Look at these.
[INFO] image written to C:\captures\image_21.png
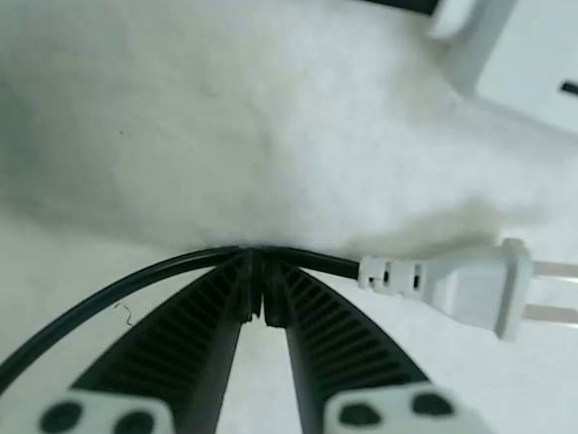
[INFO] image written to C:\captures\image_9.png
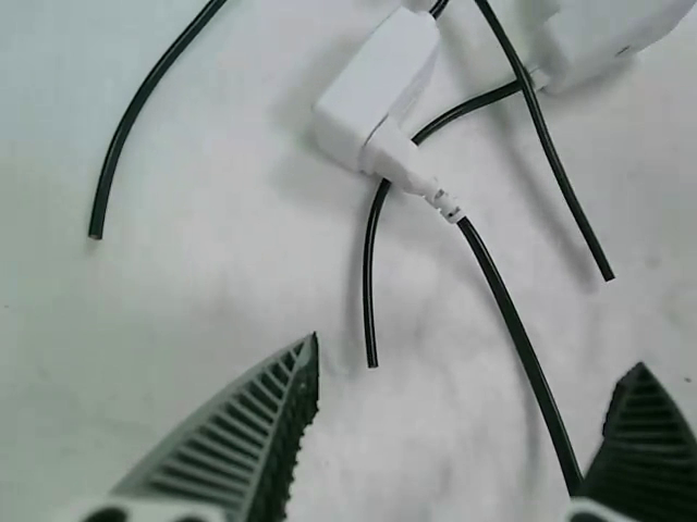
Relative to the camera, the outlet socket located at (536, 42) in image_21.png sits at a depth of 3.9 in.
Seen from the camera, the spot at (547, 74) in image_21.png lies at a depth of 4.0 in.
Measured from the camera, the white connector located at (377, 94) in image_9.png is 6.0 in away.
